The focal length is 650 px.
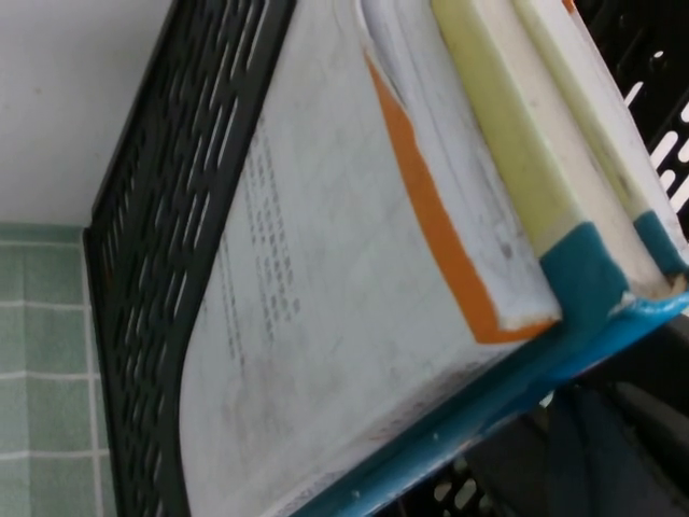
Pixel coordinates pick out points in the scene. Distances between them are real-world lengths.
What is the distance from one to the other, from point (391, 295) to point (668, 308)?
58 mm

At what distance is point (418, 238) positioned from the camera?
14.4cm

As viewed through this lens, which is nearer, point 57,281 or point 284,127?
point 284,127

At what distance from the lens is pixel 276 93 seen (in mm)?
212

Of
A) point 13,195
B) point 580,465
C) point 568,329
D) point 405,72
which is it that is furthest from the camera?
point 13,195

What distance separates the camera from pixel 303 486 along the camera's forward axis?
0.186 metres

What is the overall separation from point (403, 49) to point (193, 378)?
0.159 metres

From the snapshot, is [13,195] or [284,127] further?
[13,195]

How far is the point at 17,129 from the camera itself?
12.95 inches

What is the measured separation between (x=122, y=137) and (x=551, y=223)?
27.7cm

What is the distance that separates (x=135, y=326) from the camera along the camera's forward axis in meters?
0.323

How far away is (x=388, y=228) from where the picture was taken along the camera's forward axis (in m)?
0.154

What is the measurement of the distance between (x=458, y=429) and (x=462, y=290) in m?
0.035

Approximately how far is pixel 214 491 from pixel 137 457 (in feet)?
0.296

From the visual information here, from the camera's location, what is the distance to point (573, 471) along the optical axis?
100mm

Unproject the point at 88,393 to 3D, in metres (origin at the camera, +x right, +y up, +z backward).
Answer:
(-0.139, -0.069, -0.354)

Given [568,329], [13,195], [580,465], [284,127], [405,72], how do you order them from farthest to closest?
[13,195] > [284,127] > [405,72] > [568,329] > [580,465]

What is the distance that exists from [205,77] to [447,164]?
0.159 meters

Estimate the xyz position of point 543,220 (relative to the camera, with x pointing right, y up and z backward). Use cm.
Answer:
(3.9, 0.9, -12.9)

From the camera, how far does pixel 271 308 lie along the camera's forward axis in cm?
20.5

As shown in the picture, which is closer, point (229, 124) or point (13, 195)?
point (229, 124)

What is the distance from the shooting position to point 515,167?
13.6 centimetres

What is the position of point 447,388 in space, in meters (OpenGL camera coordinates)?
(0.022, -0.027, -0.141)
